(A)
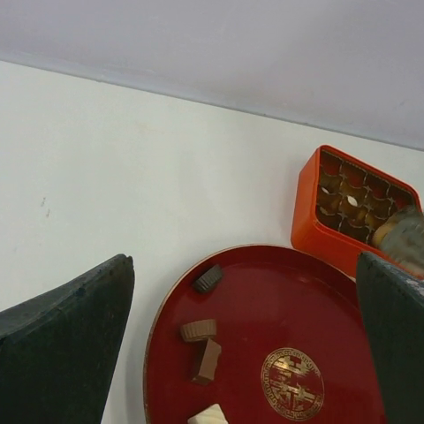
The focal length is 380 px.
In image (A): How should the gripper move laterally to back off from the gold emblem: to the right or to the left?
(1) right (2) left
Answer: 2
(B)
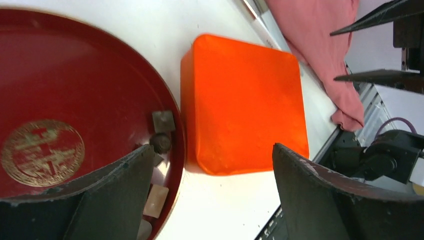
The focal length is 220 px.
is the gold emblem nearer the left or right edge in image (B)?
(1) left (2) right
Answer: 1
